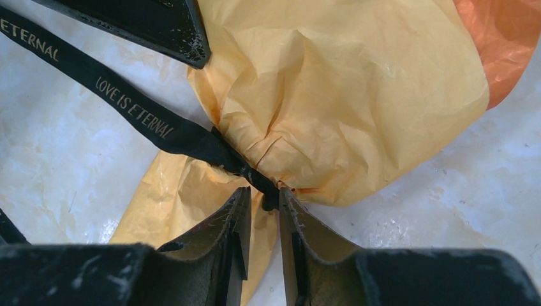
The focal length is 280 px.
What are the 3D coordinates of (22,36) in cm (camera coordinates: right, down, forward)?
(-22.0, -10.5, 24.2)

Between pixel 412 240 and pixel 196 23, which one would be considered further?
pixel 412 240

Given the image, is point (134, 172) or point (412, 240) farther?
point (134, 172)

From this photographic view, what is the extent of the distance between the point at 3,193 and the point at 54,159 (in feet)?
0.212

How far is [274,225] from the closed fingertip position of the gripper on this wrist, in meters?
0.050

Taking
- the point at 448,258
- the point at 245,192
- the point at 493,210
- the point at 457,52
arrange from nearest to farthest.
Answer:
1. the point at 448,258
2. the point at 457,52
3. the point at 245,192
4. the point at 493,210

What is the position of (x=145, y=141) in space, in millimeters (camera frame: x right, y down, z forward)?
(-101, -11, 222)

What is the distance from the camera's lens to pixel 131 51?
0.735ft

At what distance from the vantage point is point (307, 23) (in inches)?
4.40

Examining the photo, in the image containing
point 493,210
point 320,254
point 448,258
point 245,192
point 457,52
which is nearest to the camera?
point 448,258

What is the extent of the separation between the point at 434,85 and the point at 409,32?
23 mm

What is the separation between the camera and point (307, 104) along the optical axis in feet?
0.425

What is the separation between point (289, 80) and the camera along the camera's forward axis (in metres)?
0.127

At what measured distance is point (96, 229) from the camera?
231 mm

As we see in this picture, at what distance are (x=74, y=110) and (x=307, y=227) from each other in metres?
0.241

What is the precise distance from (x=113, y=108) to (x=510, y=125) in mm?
288

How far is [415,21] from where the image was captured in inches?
4.13

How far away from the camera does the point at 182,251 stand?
0.220 ft

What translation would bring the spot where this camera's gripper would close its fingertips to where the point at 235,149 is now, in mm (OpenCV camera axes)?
(-16, -24, 10)

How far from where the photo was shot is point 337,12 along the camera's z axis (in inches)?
4.26

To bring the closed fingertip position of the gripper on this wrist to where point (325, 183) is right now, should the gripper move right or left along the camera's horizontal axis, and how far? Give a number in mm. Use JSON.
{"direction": "right", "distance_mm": 32}

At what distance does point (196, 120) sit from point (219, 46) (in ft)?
0.265

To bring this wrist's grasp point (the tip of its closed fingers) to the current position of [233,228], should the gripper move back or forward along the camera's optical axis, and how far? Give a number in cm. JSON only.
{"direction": "back", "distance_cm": 5.5}

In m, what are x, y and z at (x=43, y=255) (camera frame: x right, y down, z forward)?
(-0.028, 0.012, 0.033)

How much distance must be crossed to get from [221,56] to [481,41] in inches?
4.58

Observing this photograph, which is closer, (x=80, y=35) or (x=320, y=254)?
(x=320, y=254)

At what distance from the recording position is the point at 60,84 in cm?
23.8
